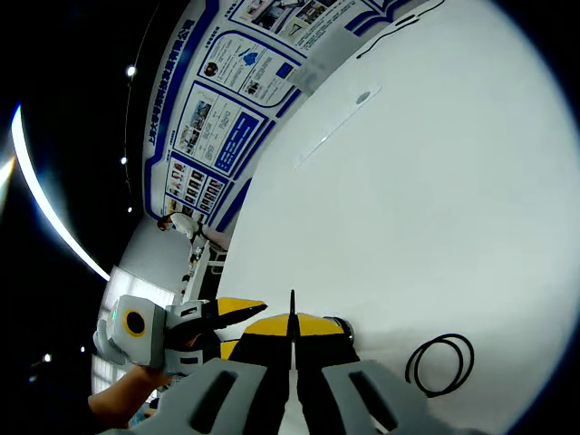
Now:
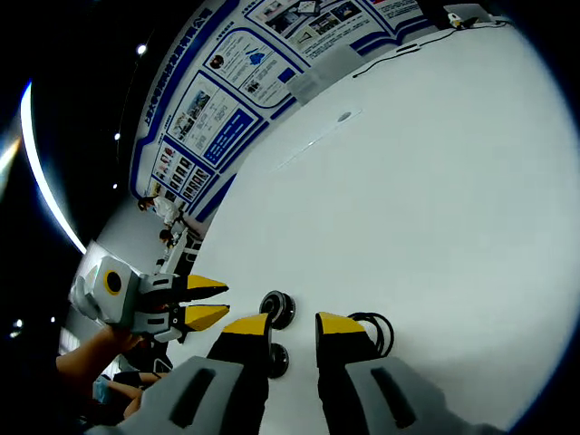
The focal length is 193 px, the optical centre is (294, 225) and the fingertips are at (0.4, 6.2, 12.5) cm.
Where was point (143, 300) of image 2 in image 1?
[172, 335]
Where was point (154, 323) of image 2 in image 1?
[188, 363]
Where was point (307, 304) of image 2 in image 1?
[362, 326]
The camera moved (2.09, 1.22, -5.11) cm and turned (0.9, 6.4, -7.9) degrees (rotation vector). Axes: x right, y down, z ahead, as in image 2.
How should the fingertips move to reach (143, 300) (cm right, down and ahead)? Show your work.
Same point in image 1: (172, 335)
Lens distortion: too large to triangulate
Depth by eye ≈ 17.0 cm
Right of the camera ≈ -18.6 cm
Down from the camera ≈ 9.3 cm
From the fingertips = (right, down, depth) − fingertips = (-18.6, 9.3, 17.0) − (0.4, 6.2, 12.5) = (-19.0, 3.1, 4.5) cm
Between the fingers? no
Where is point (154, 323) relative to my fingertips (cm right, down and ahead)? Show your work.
Same point in image 1: (188, 363)
Lens distortion: too large to triangulate
Depth by eye ≈ 14.9 cm
Right of the camera ≈ -15.3 cm
Down from the camera ≈ 10.9 cm
From the fingertips = (right, down, depth) − fingertips = (-15.3, 10.9, 14.9) − (0.4, 6.2, 12.5) = (-15.7, 4.7, 2.4) cm
Between the fingers? no
